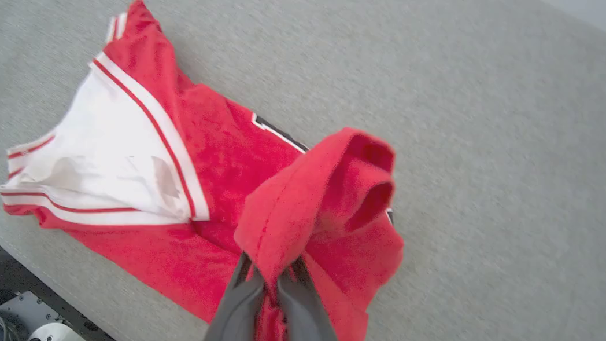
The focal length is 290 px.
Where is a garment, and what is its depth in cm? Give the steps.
Location: (140, 176)
Opposite edges: (161, 292), (258, 116)
Size in pixels = √((258 - 161)² + (292 - 116)²) = 201 px
Physical size ≈ 15.2 cm
Depth = focal length · physical size / size in pixels = 290 · 15.2 / 201 = 21.9 cm
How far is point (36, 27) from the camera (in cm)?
26.2
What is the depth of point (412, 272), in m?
0.203
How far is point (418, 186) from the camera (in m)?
0.213
